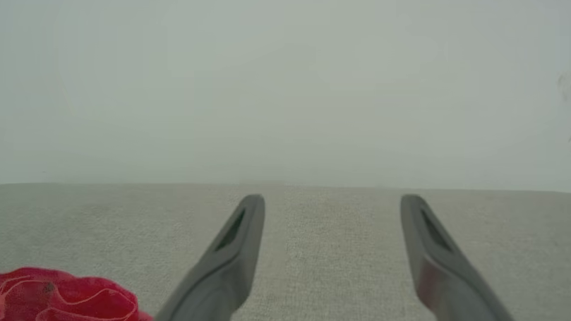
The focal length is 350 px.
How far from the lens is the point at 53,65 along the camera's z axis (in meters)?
0.743

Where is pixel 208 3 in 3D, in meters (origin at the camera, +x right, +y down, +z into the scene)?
(-0.127, -0.264, 0.619)

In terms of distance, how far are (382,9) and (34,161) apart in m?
0.829

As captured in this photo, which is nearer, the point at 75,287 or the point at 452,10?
the point at 75,287

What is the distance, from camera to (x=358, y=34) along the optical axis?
0.572m

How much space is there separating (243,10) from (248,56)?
0.074 meters

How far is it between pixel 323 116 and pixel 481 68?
277mm

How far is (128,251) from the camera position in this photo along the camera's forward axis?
366 mm

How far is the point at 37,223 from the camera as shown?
44.8 cm

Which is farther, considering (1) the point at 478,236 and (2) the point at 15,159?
(2) the point at 15,159

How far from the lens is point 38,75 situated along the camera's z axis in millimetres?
761

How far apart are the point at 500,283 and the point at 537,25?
1.465 feet

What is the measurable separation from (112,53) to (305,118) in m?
0.380

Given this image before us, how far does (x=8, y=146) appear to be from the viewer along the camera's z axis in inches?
33.92

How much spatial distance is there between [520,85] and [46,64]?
2.911 feet

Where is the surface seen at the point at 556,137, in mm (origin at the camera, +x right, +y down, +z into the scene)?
(470, -42, 548)

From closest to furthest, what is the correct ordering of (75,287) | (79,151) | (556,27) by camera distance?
(75,287)
(556,27)
(79,151)

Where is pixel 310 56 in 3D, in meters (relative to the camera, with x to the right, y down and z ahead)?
(0.045, -0.179, 0.604)

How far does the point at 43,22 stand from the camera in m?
0.713

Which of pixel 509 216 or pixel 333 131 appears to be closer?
pixel 509 216

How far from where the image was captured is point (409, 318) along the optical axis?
0.243 meters

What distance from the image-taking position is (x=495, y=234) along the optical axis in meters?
0.330

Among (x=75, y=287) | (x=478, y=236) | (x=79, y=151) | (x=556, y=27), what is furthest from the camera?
(x=79, y=151)
